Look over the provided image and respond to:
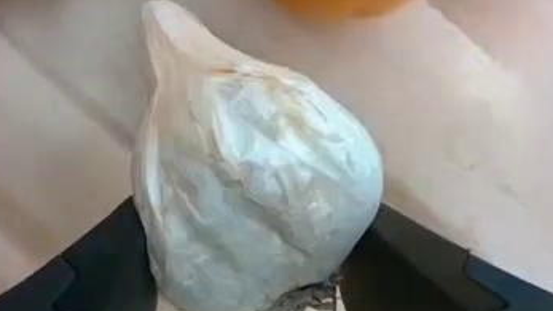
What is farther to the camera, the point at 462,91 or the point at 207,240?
the point at 462,91

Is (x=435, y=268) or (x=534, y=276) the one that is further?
(x=534, y=276)

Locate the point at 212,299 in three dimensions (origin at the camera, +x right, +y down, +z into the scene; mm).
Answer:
(-11, 23, 84)

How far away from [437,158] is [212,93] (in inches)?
3.85

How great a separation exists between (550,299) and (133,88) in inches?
4.47

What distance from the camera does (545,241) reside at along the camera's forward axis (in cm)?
16.4

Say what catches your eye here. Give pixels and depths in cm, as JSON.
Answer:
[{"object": "small white papery garlic bulb", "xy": [251, 204], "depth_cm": 7.8}]

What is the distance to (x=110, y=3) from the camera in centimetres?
14.3

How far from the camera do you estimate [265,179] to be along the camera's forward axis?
77mm

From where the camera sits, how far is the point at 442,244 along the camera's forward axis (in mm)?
83

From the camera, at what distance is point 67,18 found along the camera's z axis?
0.464ft

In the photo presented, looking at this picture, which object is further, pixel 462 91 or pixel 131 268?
pixel 462 91

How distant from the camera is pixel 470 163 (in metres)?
0.16

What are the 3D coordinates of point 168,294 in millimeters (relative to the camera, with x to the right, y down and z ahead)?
(-18, 23, 85)

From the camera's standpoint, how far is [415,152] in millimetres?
157

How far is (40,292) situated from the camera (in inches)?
2.43

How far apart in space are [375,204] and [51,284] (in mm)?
51

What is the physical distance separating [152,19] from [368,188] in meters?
0.06
